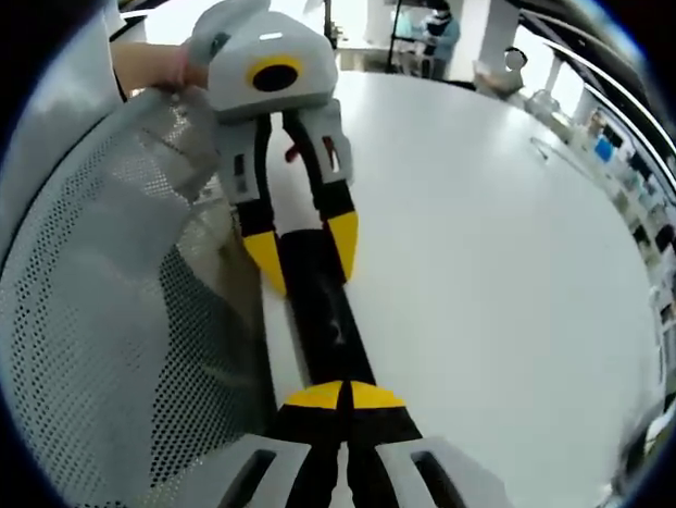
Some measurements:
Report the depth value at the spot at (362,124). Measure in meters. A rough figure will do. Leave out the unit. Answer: 0.32
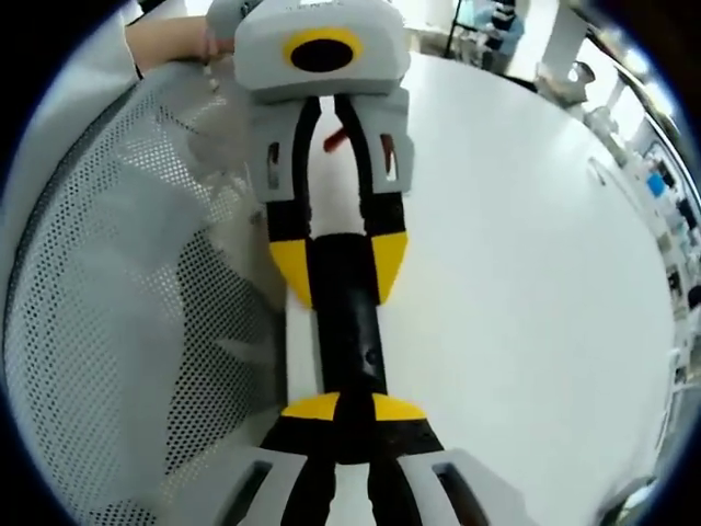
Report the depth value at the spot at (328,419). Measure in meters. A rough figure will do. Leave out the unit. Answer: 0.08
